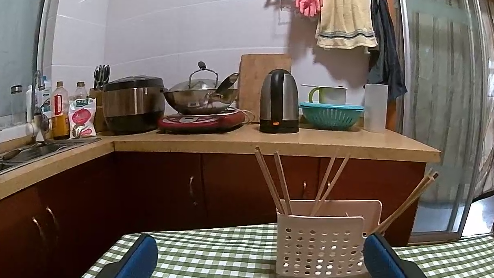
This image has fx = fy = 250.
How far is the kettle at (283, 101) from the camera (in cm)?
90.8
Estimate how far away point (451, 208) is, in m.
1.48
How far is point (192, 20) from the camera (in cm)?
119.0
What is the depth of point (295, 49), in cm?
117.3
